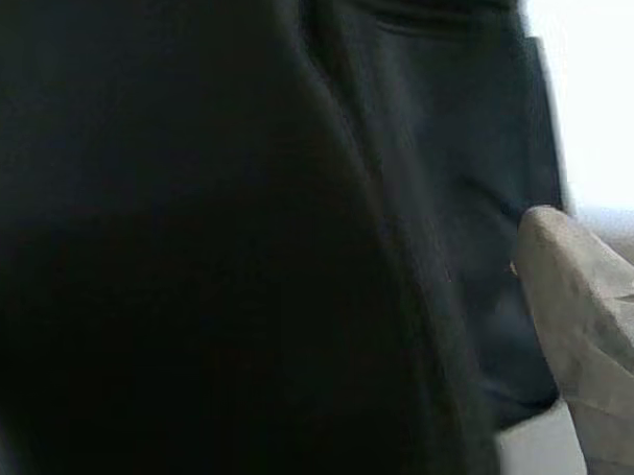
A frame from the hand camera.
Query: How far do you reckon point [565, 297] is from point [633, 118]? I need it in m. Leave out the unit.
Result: 0.353
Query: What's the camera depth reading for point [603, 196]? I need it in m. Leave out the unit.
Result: 0.466
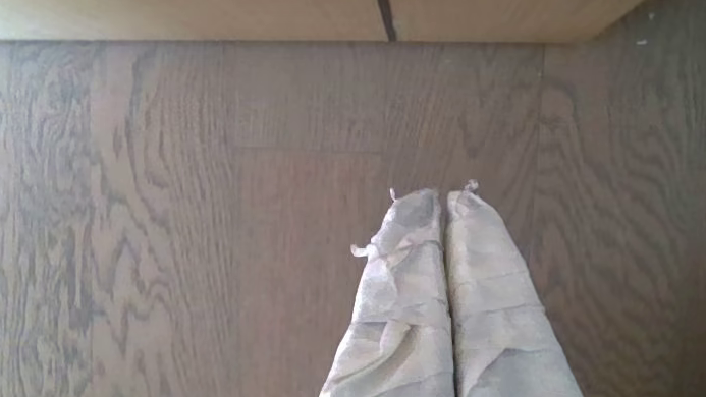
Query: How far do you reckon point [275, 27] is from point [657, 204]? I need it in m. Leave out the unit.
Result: 0.347
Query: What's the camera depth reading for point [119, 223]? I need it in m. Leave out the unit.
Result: 0.597
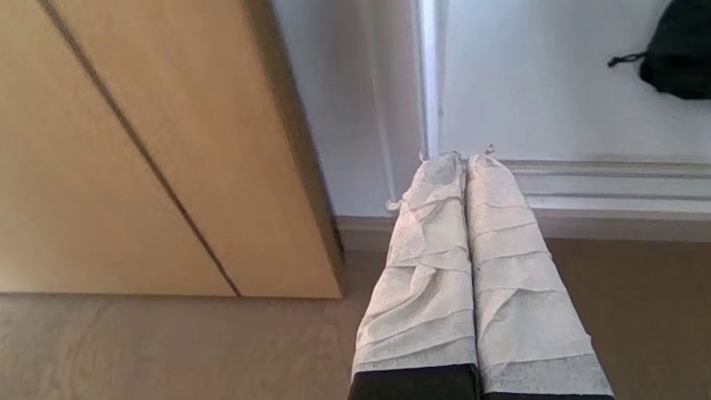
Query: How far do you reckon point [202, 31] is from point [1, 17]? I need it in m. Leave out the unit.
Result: 0.161
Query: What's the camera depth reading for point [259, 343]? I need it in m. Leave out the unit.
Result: 0.825
